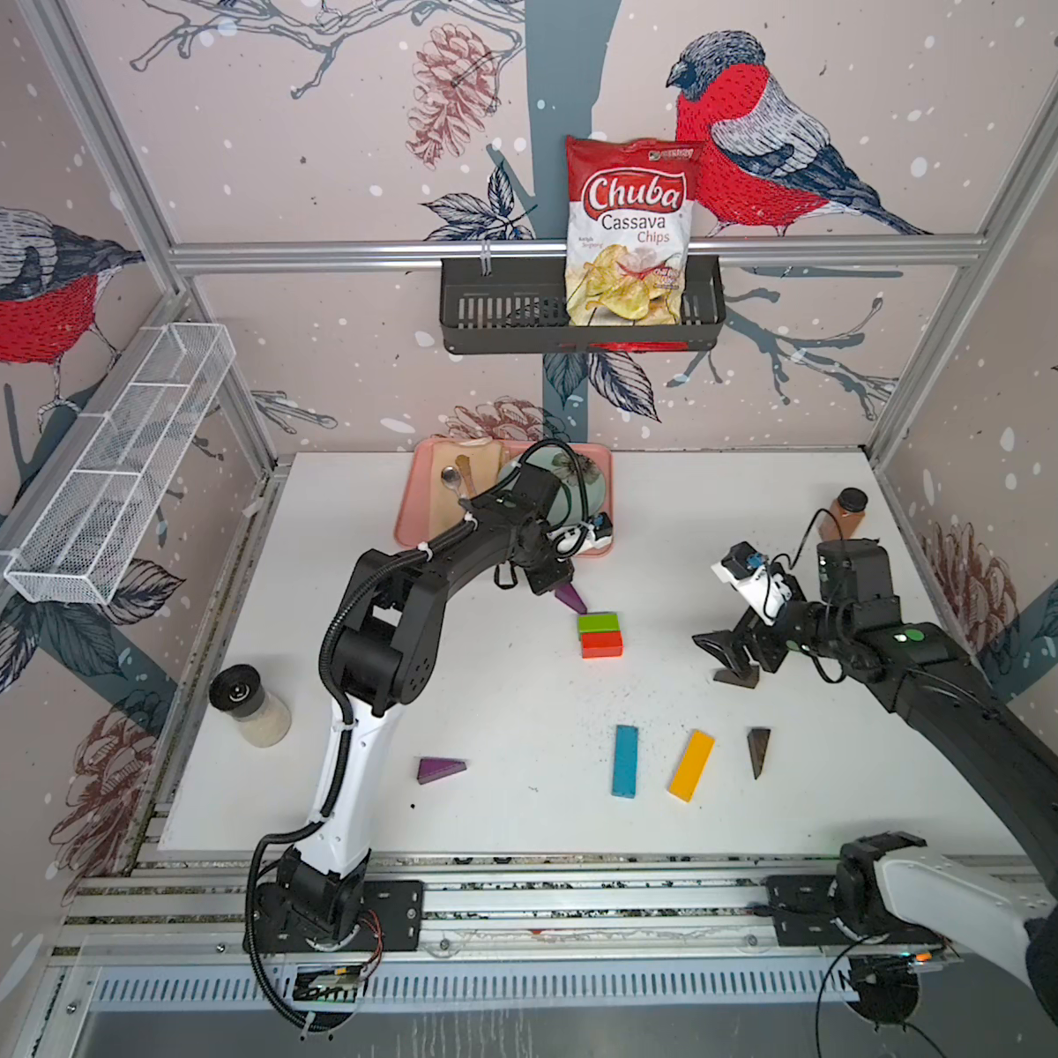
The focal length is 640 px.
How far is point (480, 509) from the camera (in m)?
0.779
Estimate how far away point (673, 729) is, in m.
0.893
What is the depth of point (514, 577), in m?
0.933
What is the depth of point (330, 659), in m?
0.612
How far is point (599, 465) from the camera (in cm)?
119.8
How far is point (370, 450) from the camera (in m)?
1.266
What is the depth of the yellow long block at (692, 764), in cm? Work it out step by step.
Physical size: about 9.7 cm
Endpoints: (679, 798), (705, 731)
Apparent size = sqrt((705 - 679)^2 + (798 - 731)^2) = 72 px
Distance = focal length * physical size / apparent size = 640 * 9.7 / 72 = 86.2 cm
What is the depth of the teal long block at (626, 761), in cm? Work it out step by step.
Physical size: about 9.4 cm
Endpoints: (626, 724), (626, 798)
Apparent size = 798 - 724 = 74 px
Distance = focal length * physical size / apparent size = 640 * 9.4 / 74 = 81.3 cm
